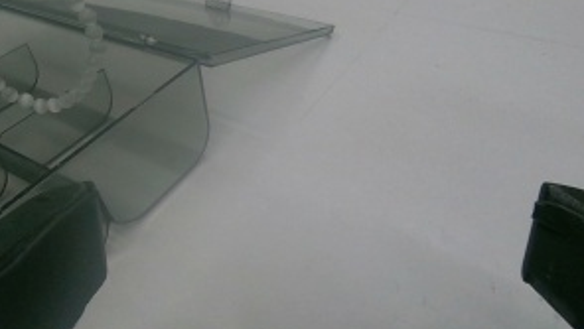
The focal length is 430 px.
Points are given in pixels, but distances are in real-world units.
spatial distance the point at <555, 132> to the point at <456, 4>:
0.139 m
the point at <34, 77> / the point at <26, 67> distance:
0.006 m
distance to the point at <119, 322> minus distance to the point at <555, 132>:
-0.064 m
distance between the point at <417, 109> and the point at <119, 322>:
0.162 m
